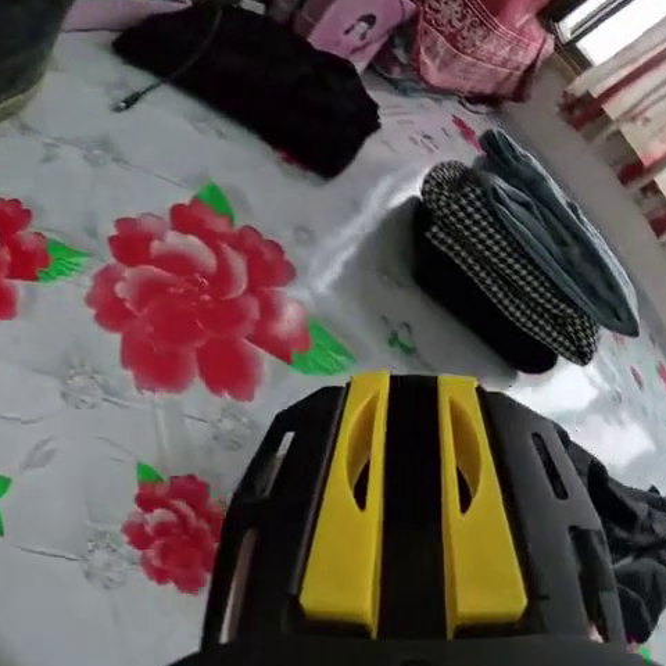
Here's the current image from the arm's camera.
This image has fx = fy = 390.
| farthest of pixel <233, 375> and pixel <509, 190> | pixel <509, 190> |
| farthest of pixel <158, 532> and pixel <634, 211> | pixel <634, 211> |
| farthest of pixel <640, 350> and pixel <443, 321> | pixel <640, 350> |
